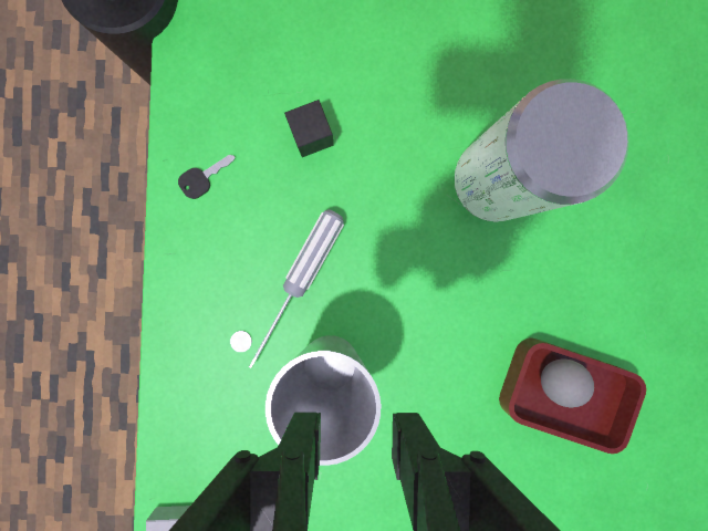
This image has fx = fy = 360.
**Question:** As seen in the photo, which lies farther from the camera: the screwdriver at (308, 262) or pixel (543, 138)?
**Answer:** The screwdriver at (308, 262).

**Question:** Report the depth value at the ball at (568, 383). Measure in millimeters. A rough figure will do. Write numbers in words.
**Answer:** Two hundred eighty-eight millimetres.

**Question:** Distance of the key at (201, 178) relative to pixel (637, 455), in millimeters? A rough figure will do. Write numbers in words.
**Answer:** Four hundred fifty-nine millimetres.

**Question:** Relative to the camera, is the cup at (328, 396) farther off than the can at (544, 153)? True or false?
**Answer:** True.

**Question:** Find the depth of the coin at (241, 341). Measure in millimeters. A rough figure will do. Write numbers in words.
**Answer:** Three hundred seventeen millimetres.

**Question:** need distance the tray at (585, 422) to the coin at (241, 341)
Measure in millimeters. A rough figure will do. Write numbers in words.
**Answer:** Three hundred thirteen millimetres.

